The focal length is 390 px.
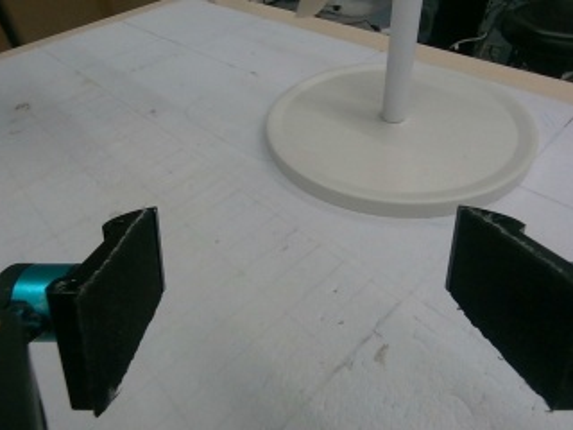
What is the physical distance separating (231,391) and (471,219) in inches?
5.46

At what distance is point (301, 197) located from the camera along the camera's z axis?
0.276 m

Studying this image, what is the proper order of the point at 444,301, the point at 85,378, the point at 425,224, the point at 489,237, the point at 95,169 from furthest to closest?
the point at 95,169, the point at 425,224, the point at 444,301, the point at 489,237, the point at 85,378

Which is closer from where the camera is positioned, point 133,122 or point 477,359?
point 477,359

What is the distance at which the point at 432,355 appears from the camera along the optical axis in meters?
0.190

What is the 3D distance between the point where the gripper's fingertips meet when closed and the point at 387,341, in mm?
112

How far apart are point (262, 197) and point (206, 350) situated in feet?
0.384

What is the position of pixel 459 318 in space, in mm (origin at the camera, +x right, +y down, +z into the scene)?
(88, 53, 204)

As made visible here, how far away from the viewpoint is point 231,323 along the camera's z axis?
0.207 metres

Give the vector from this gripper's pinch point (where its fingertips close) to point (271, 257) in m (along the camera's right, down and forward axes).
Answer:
(-0.012, 0.019, 0.125)

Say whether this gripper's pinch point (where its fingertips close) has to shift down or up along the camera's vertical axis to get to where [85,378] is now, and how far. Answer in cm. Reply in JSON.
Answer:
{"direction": "down", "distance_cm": 2.2}

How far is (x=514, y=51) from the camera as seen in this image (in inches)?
45.55

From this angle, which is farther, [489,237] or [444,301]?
[444,301]

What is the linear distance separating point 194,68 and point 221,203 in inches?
9.32

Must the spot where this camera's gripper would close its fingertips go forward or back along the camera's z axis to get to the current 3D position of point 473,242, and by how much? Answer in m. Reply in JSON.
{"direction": "back", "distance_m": 0.020}

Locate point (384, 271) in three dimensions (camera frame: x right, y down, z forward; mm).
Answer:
(56, 32, 227)

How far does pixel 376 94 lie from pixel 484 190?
14.2cm

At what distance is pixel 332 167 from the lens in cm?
28.0

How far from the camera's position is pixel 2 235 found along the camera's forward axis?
26.4 cm

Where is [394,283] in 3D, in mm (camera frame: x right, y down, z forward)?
(60, 38, 220)

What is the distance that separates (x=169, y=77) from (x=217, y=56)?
0.231 feet

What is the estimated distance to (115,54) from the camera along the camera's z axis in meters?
0.488

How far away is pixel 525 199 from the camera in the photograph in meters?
0.262

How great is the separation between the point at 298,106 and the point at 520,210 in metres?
0.190

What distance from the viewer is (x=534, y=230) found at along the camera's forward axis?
24.4cm

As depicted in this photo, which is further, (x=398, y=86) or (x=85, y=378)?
(x=398, y=86)

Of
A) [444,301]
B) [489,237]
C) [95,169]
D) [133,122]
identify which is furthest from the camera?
[133,122]
